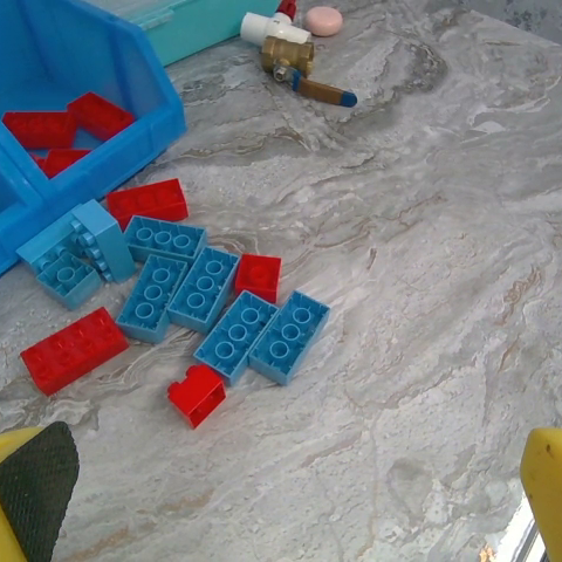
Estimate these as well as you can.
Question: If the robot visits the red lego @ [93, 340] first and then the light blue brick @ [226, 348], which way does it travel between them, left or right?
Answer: right

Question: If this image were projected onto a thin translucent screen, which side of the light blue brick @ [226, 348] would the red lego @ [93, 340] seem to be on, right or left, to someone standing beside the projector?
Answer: left

